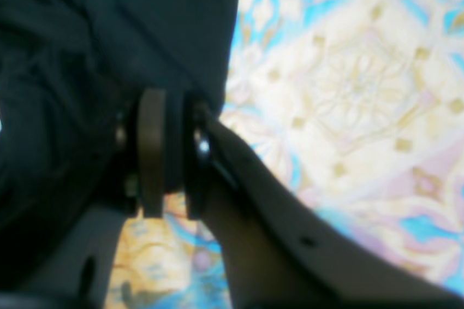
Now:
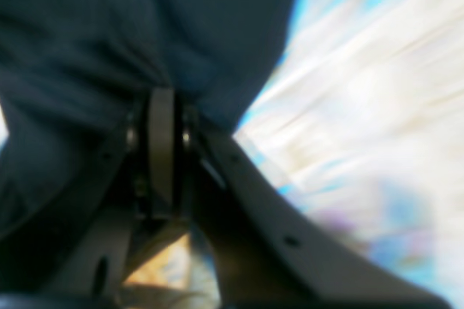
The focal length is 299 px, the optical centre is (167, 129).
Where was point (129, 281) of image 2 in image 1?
hidden
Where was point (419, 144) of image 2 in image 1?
[293, 110]
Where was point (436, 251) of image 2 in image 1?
[303, 186]
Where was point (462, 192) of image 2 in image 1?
[319, 143]
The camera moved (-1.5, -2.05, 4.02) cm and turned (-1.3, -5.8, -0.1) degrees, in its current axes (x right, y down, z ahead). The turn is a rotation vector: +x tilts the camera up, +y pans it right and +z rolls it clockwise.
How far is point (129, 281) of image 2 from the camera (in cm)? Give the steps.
In image 1: hidden, so can't triangulate
Depth by eye ≈ 15.4 cm
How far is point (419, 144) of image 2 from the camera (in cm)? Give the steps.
In image 1: (293, 110)
Lens distortion: small
With the camera's turn undone = (293, 110) rotated by (1.3, 5.8, 0.1) degrees = (331, 102)
Shift in x = 331 − 419 = -88 px
Pixels from centre = 331 − 167 = 164 px
Depth = (focal length × move right − pixels from centre × move ahead) / shift = (299 × (-1.5) − 164 × 4.02) / (-88) = (-448.5 − 659.28) / (-88) = -1107.78 / (-88) = 12.6 cm
